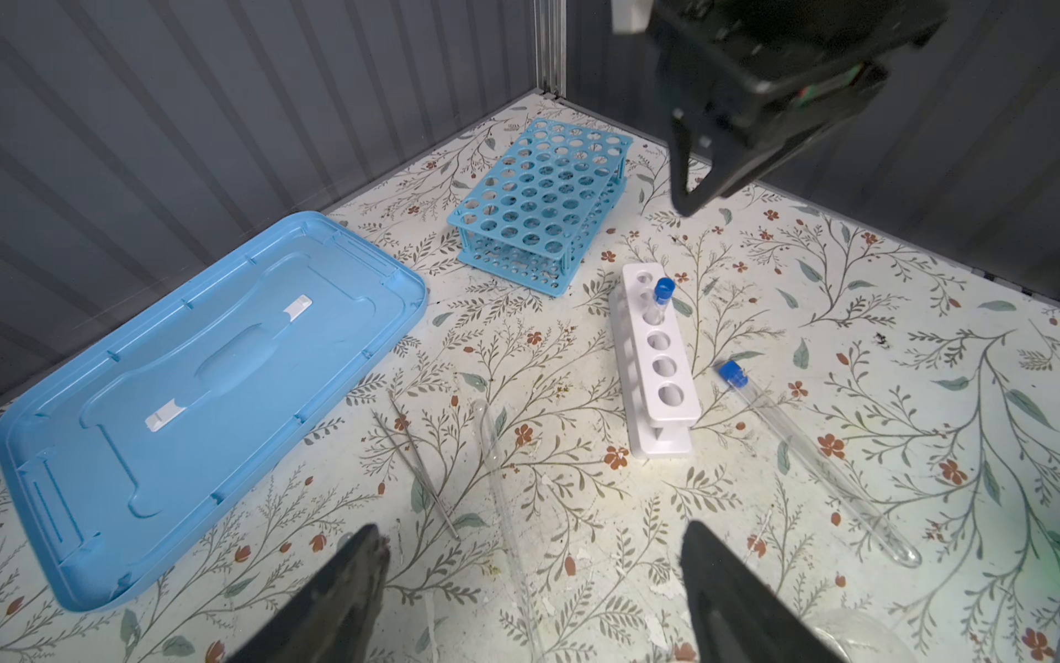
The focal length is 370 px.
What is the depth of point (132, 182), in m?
0.378
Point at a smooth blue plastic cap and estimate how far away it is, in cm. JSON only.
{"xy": [730, 371], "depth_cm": 31.3}
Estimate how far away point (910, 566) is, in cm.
23.9
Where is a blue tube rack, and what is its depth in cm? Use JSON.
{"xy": [528, 219], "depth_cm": 36.8}
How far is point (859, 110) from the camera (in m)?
0.165
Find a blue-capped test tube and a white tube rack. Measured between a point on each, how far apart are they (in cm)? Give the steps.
Blue-capped test tube: pixel (664, 288), depth: about 27.0 cm
White tube rack: pixel (664, 410), depth: about 25.8 cm
Gap across the image: about 8.0 cm
Depth gap = 27.0 - 25.8 = 1.2 cm
Distance = sqrt(gap across the image^2 + depth gap^2) = sqrt(8.0^2 + 1.2^2) = 8.1 cm
